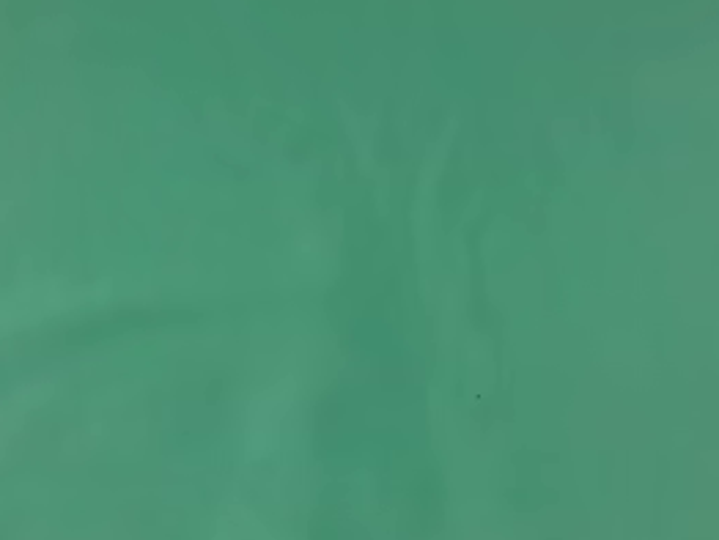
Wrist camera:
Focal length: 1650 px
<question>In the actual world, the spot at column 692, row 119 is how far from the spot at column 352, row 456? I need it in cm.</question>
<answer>14.6</answer>
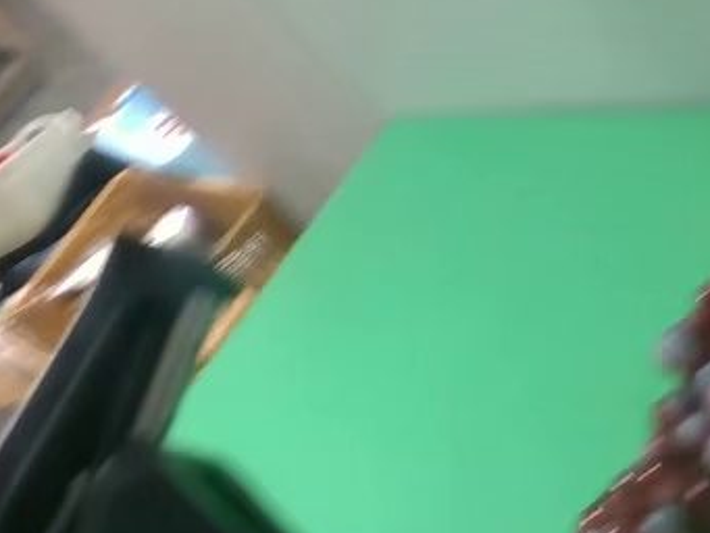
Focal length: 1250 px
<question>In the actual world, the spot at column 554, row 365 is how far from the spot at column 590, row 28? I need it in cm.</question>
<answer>18.5</answer>
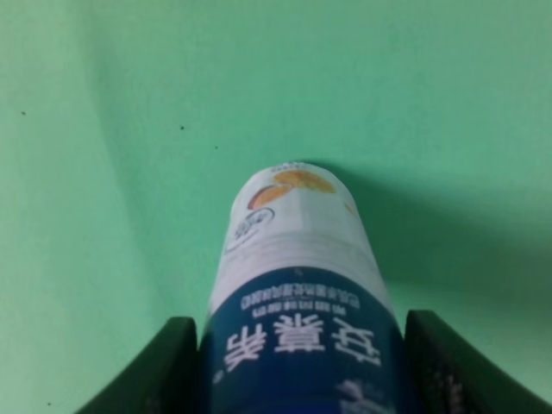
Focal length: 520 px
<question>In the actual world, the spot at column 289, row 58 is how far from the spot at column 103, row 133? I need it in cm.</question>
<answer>8.4</answer>
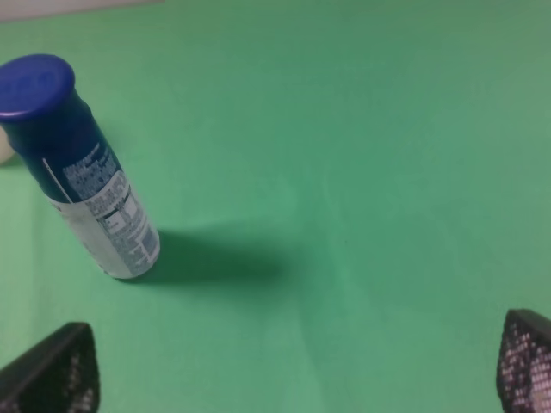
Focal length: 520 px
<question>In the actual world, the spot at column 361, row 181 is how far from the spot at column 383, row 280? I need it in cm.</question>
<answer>9.6</answer>
